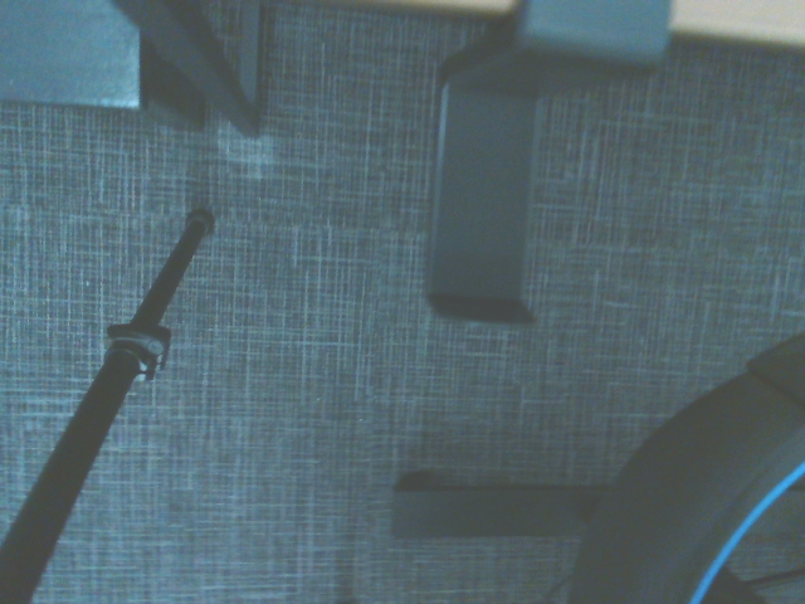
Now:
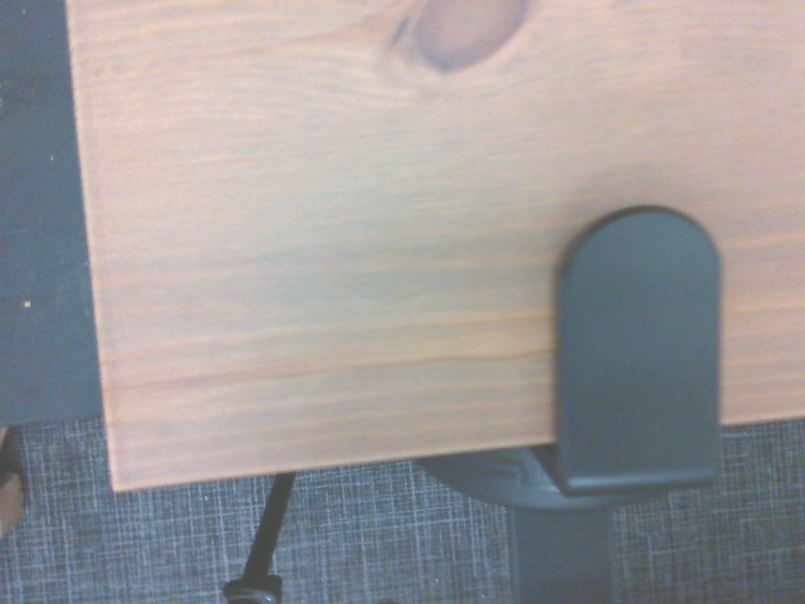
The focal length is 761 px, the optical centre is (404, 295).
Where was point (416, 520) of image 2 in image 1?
[304, 340]
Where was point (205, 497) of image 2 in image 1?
[88, 287]
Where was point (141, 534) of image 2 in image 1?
[15, 314]
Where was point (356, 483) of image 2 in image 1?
[248, 296]
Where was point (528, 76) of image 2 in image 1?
out of view
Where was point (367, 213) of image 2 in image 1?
out of view
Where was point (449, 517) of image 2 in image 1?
[336, 342]
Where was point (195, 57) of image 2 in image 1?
out of view
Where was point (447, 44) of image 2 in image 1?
out of view
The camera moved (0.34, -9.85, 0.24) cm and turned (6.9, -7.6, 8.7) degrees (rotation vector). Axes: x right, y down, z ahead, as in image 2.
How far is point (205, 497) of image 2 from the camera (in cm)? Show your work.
Same point in image 1: (88, 287)
Lens distortion: small
Corrected for the turn = (88, 287) rotated by (-6.9, 7.6, -8.7) degrees = (207, 416)
Shift in y = 416 − 497 = -81 px
Pixels from centre = 416 − 295 = 121 px
Depth = (focal length × move down − pixels from centre × move ahead) / shift = (761 × (-9.85) − 121 × 0.24) / (-81) = (-7495.85 − 29.04) / (-81) = -7524.89 / (-81) = 92.9 cm
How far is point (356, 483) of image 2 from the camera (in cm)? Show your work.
Same point in image 1: (248, 296)
Lens distortion: small
Corrected for the turn = (248, 296) rotated by (-6.9, 7.6, -8.7) degrees = (359, 403)
Shift in y = 403 − 483 = -80 px
Pixels from centre = 403 − 295 = 108 px
Depth = (focal length × move down − pixels from centre × move ahead) / shift = (761 × (-9.85) − 108 × 0.24) / (-80) = (-7495.85 − 25.92) / (-80) = -7521.77 / (-80) = 94.0 cm
